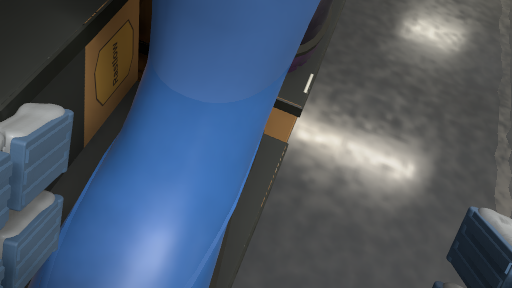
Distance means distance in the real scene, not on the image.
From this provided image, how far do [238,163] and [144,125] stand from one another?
0.195 feet

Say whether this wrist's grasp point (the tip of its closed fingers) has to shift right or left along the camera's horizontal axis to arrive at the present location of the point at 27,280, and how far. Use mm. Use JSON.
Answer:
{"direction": "left", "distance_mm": 64}

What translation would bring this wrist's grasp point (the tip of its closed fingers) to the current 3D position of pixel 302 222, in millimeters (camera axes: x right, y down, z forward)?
(126, 188, 1137)

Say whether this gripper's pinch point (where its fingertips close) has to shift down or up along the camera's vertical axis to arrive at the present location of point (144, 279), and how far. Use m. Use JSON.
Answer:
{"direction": "down", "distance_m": 0.047}

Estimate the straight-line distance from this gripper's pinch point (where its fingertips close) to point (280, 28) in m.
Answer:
0.12

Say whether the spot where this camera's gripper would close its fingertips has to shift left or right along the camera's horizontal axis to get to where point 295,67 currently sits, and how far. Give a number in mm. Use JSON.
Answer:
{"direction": "right", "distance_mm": 41}

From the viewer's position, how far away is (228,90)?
248mm

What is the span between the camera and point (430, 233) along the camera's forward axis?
1352 mm

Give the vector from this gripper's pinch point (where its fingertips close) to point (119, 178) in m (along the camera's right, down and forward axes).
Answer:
(-0.078, -0.006, 0.121)

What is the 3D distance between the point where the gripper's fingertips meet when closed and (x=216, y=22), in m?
0.11

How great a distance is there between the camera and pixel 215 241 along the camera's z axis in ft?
0.91

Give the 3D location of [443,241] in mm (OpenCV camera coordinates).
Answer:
(535, 278, 1345)

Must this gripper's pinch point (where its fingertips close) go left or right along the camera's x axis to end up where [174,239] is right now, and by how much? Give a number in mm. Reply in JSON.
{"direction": "left", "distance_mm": 46}

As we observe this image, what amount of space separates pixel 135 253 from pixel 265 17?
5.59 inches

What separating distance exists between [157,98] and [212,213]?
73 mm

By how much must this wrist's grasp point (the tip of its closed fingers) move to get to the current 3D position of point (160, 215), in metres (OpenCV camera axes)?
(-0.054, 0.014, 0.114)

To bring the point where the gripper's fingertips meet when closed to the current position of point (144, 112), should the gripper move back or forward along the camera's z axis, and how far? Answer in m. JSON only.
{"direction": "forward", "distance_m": 0.118}

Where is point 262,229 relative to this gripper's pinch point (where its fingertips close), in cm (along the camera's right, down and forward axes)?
(1.7, 20.0, 109.8)

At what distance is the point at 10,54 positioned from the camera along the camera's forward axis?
0.28 metres

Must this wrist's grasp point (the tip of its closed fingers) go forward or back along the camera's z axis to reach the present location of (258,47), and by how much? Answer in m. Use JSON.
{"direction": "forward", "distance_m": 0.085}
